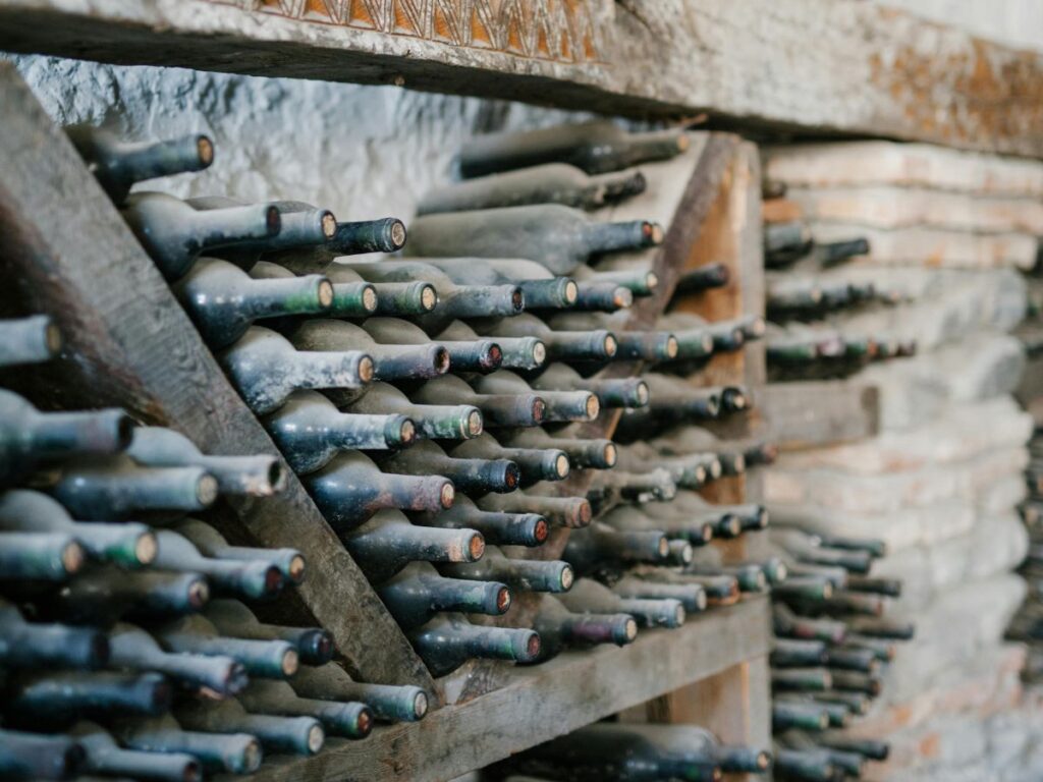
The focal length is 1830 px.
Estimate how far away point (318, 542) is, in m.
1.505
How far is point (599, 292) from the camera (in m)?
1.697
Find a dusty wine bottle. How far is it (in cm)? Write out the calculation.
Position in the image: (532, 233)
Edge pixels: (410, 233), (661, 235)
Size in the image = √((661 − 410)² + (235 − 233)²) = 251 px
Physical size ≈ 25.0 cm
Depth = focal length × physical size ÷ size in the image = 1830 × 25.0 ÷ 251 = 182.3 cm
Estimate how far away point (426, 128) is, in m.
2.064
